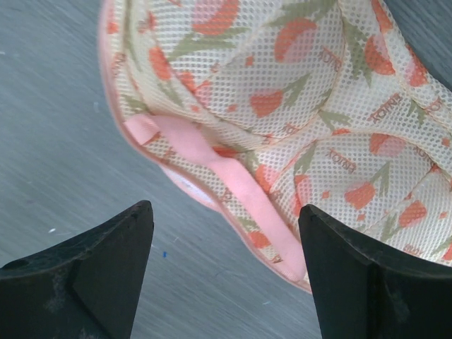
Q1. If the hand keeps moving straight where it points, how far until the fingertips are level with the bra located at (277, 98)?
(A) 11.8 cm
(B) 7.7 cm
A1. B

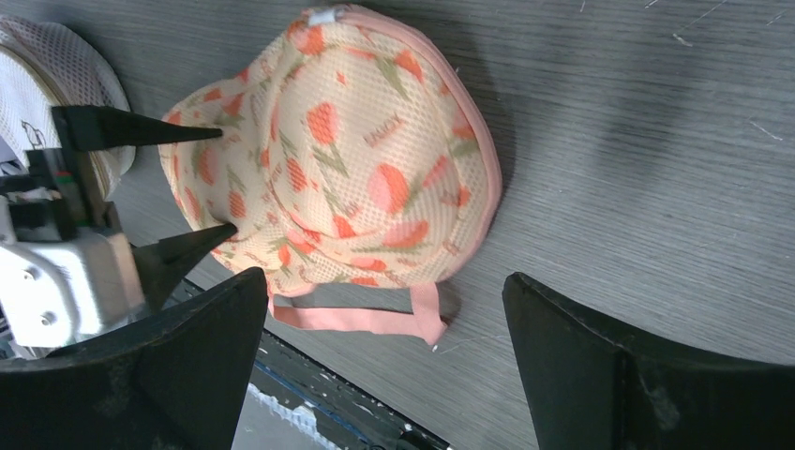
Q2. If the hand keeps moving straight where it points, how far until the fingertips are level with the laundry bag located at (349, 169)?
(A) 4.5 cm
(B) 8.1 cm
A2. B

